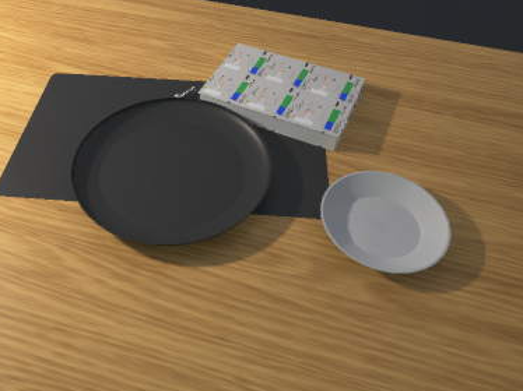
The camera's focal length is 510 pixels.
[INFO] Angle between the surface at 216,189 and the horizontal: 0°
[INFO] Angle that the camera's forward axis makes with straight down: 40°
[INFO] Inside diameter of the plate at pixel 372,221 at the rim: 15.0 cm
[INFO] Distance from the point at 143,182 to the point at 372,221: 30.2 cm
